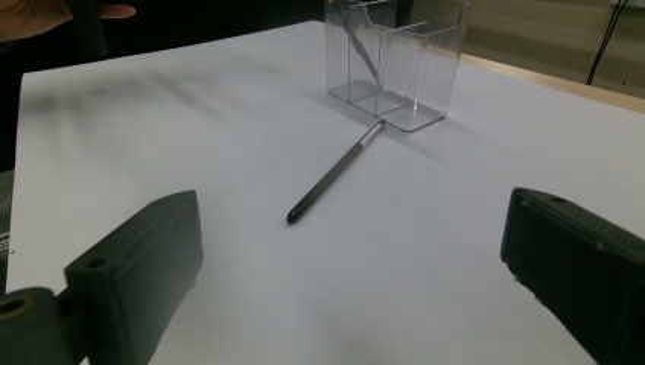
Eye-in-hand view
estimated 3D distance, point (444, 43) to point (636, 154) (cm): 17.4
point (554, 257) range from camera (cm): 7.5
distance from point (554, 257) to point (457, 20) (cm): 24.8
